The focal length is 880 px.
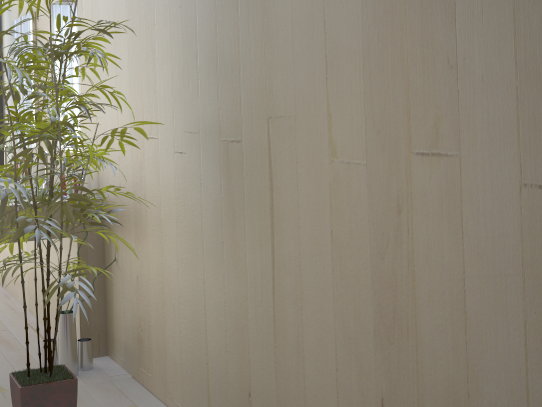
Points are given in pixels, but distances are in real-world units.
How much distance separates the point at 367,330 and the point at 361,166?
415 millimetres

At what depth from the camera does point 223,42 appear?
2.96m

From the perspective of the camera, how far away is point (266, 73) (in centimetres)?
269

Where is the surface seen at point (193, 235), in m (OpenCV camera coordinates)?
(-0.29, 0.12, 3.33)

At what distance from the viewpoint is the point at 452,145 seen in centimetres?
192

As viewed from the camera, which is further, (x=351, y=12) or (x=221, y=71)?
(x=221, y=71)

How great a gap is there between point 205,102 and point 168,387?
1.24 metres

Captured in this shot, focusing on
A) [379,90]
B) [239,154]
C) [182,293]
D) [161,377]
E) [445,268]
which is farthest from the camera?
[161,377]

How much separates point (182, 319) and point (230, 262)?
0.55 meters

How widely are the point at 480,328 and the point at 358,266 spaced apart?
0.47m

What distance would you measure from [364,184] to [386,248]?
6.9 inches

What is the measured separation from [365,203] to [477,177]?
0.44 meters

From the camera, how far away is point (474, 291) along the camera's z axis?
1907 millimetres

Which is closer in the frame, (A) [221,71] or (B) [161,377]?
(A) [221,71]

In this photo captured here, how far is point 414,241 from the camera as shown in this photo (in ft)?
6.83

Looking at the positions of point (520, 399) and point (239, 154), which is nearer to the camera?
point (520, 399)

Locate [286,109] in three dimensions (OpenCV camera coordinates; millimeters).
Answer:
(47, -275, 2587)

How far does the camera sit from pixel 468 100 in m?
1.86

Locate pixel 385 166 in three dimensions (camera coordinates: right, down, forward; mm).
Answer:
(279, -90, 2158)

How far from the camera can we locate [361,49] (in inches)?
86.8

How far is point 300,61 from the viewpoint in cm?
249

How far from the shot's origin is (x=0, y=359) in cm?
445

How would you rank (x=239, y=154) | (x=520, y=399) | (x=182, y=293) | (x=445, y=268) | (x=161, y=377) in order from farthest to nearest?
(x=161, y=377) > (x=182, y=293) > (x=239, y=154) > (x=445, y=268) > (x=520, y=399)
